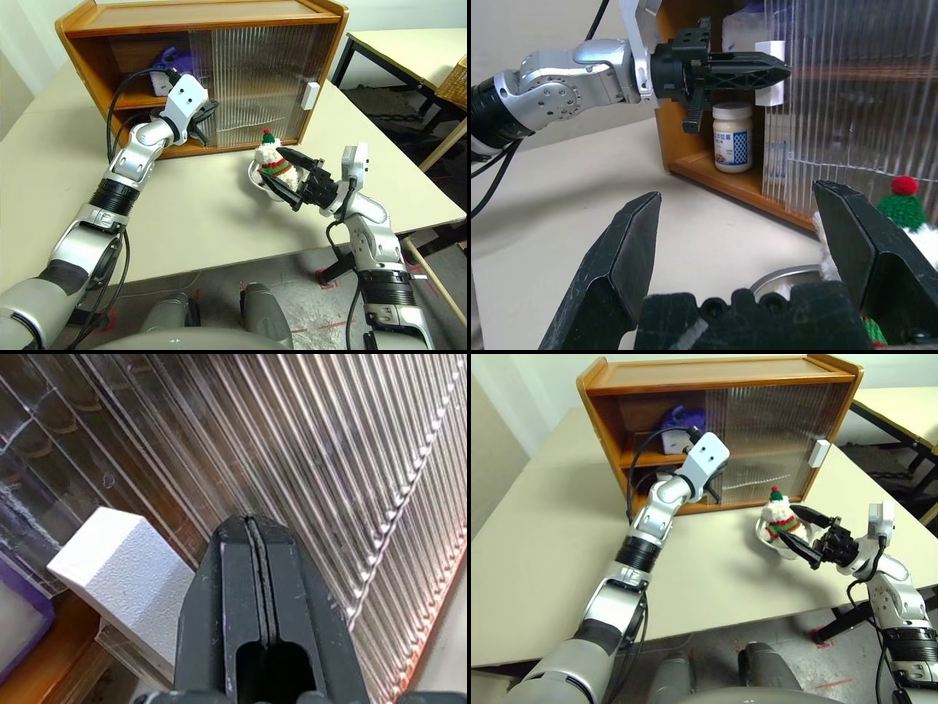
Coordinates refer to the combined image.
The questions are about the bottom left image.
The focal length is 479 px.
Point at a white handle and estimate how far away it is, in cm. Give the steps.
Position in the image: (120, 573)
Endpoints: (109, 622), (174, 552)
Apparent size = sqrt((174 - 109)^2 + (622 - 552)^2) = 96 px
Physical size: about 1.9 cm
Depth = focal length * physical size / apparent size = 479 * 1.9 / 96 = 9.5 cm
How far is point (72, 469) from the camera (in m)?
0.104
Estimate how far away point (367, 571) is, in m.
0.216
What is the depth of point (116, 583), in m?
0.095
